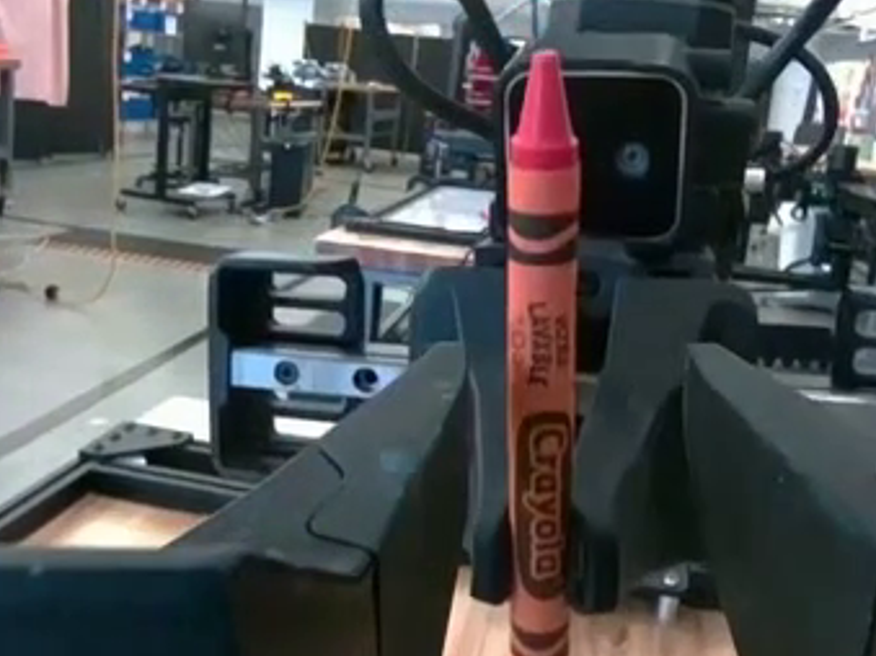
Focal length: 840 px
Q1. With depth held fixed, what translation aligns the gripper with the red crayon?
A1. Correction is 0.6 centimeters to the left and 0.6 centimeters up.

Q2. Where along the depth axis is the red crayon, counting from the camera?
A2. I'd estimate 10.2 centimeters.

